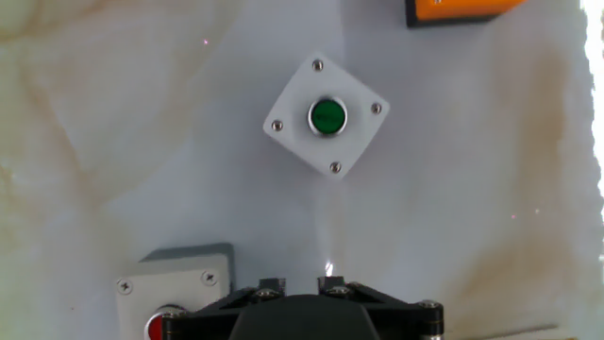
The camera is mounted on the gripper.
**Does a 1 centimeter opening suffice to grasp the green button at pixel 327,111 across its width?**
No.

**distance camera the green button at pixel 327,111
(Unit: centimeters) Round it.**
Approximately 30 centimeters.

